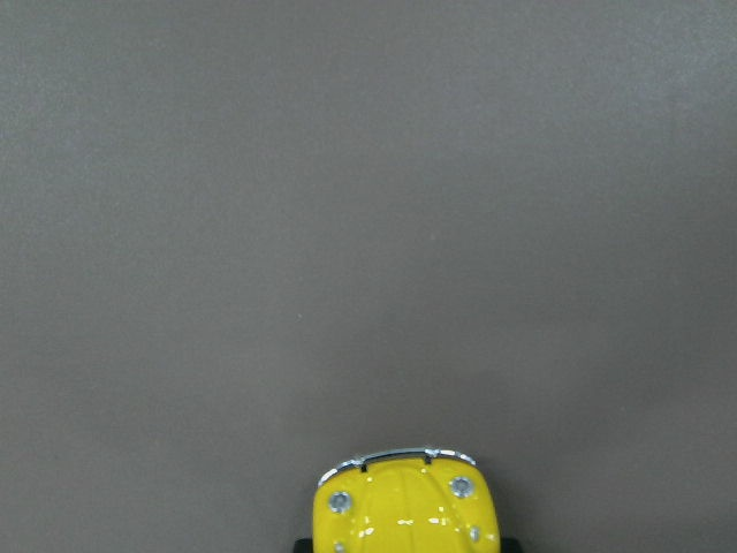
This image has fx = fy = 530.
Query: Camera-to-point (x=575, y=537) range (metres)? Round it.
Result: approximately 0.17 m
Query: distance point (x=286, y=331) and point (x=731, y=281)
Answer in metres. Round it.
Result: approximately 0.15 m
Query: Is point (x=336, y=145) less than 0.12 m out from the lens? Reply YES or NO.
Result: NO
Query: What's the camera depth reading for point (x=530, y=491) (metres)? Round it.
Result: approximately 0.17 m
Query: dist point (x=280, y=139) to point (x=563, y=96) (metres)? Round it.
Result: approximately 0.09 m
